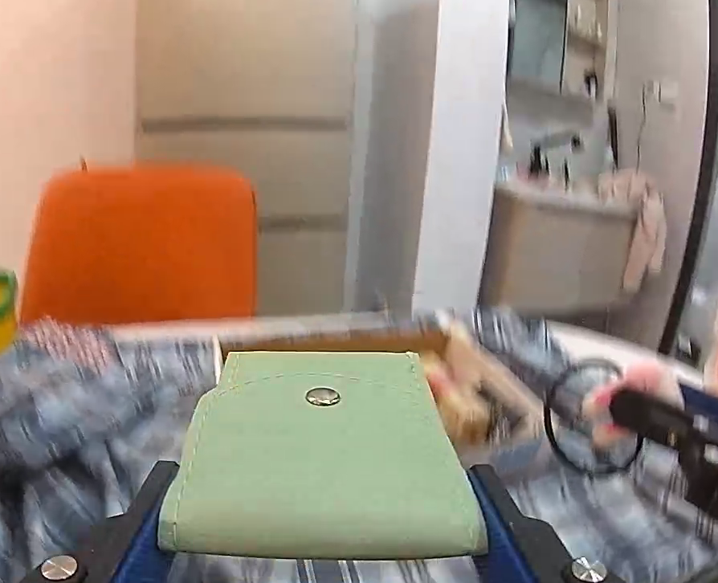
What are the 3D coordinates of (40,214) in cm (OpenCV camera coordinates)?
(-45.8, -12.4, 60.6)

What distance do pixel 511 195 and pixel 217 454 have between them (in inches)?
61.62

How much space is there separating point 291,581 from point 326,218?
1048 millimetres

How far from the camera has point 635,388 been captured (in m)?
0.19

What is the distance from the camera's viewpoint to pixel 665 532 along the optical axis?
10.98 inches

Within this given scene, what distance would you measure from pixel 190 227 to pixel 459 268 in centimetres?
105.2

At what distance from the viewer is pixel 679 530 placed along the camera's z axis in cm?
27.9

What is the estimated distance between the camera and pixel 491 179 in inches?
56.88

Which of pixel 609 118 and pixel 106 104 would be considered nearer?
pixel 106 104

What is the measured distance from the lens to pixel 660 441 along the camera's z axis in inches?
6.50

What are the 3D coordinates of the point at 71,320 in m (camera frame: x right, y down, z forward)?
(-0.403, 0.034, 0.609)

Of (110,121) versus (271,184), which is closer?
(271,184)

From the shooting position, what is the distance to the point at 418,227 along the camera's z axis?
142.9 centimetres

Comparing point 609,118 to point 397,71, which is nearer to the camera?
point 397,71

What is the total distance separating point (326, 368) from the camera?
0.530ft

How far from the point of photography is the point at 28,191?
1348 millimetres

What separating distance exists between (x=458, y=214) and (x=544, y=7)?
1.13 m

